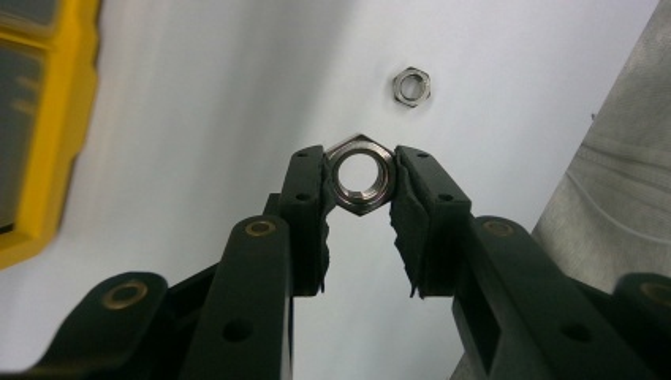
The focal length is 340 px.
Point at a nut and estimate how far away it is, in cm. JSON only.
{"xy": [360, 201], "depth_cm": 11.3}
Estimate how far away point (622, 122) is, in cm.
21.5
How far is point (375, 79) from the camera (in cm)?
21.4
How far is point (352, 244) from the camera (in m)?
0.24
